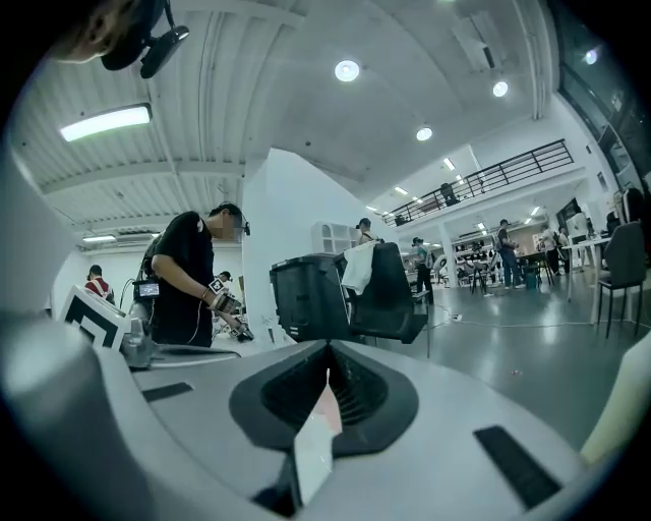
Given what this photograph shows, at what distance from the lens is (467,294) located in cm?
296.8

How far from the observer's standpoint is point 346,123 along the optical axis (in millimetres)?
3688

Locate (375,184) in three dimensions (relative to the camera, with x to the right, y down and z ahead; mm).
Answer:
(2022, -3437, 6006)

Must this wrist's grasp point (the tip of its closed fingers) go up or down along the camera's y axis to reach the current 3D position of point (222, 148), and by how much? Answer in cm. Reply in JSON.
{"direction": "up", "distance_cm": 153.4}

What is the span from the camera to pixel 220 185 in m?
2.113

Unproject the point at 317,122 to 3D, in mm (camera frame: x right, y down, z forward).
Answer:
(-326, -4215, 3581)

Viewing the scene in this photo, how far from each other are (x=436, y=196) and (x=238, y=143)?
611.2 cm

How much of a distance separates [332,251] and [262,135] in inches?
77.35

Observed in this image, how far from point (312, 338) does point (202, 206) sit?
329.4cm

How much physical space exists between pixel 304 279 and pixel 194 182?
255.4cm

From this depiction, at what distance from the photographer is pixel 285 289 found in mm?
1300

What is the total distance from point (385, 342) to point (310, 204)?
258.6 cm

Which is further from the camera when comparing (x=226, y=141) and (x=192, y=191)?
(x=192, y=191)

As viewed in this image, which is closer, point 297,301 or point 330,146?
point 297,301

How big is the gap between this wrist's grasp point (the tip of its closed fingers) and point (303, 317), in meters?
1.141

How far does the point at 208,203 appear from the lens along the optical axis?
2448 mm

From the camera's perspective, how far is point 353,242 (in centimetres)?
303.1

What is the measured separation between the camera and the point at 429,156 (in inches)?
164.14

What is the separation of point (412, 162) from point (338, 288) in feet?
19.751

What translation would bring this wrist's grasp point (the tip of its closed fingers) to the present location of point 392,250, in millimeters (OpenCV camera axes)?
(346, -126, 678)

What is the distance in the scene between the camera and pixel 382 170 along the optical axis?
553.2 centimetres

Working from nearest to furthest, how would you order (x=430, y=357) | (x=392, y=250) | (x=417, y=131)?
(x=392, y=250) < (x=430, y=357) < (x=417, y=131)

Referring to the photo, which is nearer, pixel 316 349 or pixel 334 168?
pixel 316 349

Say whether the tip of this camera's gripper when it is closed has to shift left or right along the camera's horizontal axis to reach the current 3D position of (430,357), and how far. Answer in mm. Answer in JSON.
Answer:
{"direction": "right", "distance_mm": 936}

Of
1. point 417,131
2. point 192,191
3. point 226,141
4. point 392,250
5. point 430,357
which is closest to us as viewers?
point 392,250

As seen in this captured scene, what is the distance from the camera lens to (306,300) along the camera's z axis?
1.165 metres

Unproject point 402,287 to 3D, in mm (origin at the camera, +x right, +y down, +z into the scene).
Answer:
(420, 132, 823)
